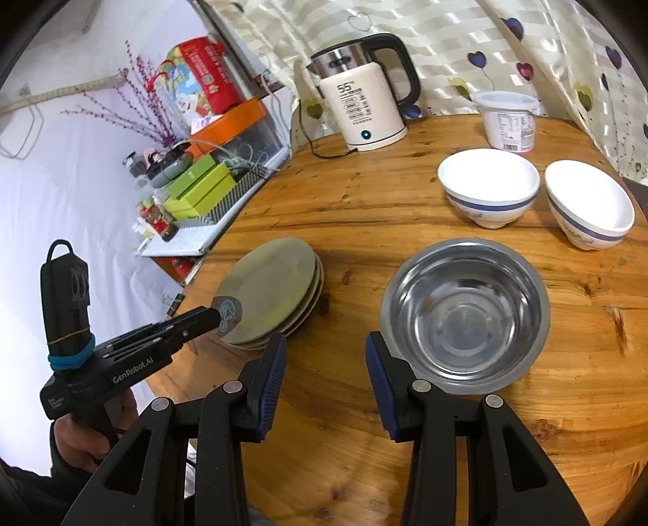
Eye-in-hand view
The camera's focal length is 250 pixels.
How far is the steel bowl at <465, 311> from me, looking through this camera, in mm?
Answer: 185 mm
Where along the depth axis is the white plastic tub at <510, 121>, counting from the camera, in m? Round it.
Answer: 0.23 m
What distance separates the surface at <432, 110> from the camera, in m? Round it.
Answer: 0.47 m
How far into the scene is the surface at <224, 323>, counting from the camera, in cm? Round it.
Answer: 26 cm
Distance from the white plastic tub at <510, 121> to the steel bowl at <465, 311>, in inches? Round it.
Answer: 12 in
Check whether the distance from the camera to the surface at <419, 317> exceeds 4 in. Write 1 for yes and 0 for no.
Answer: 1
